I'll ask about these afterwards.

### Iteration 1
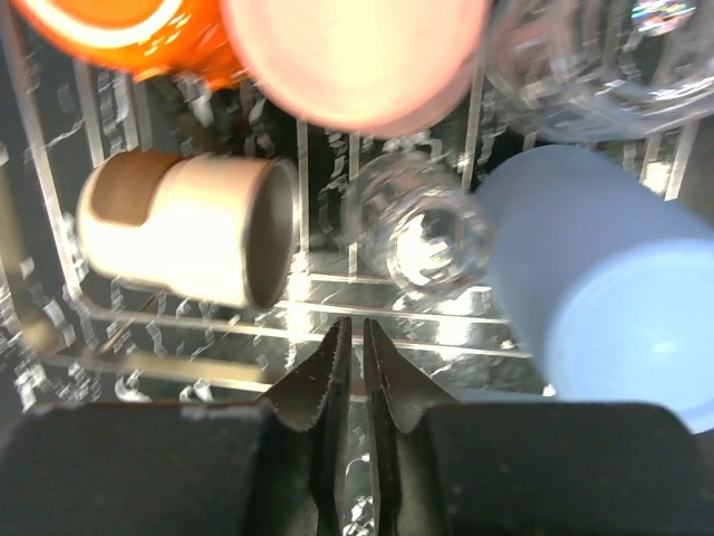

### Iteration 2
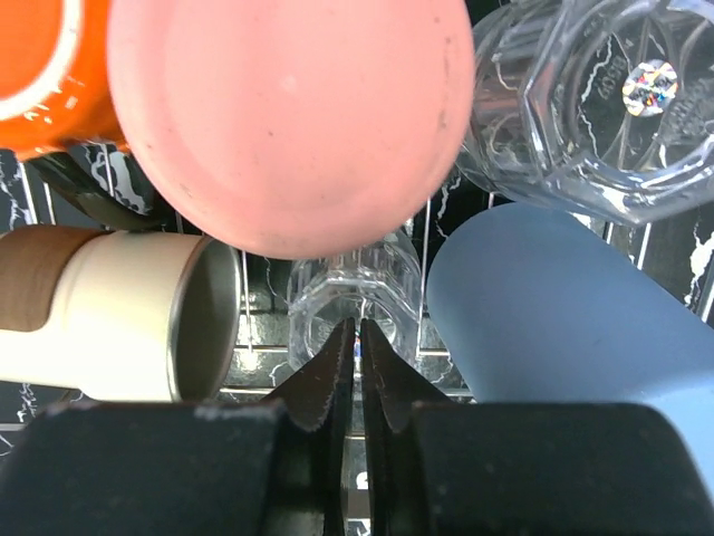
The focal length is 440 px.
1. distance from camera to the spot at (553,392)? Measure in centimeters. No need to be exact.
It's about 10 cm away.
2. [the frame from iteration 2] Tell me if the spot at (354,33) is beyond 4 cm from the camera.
yes
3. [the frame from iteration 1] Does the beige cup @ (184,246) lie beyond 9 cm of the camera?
yes
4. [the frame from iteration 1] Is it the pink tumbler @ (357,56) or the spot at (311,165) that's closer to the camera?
The pink tumbler @ (357,56) is nearer the lens.
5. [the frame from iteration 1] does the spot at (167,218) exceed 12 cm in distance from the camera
yes
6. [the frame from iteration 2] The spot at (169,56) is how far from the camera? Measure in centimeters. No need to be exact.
Looks like 7 cm.
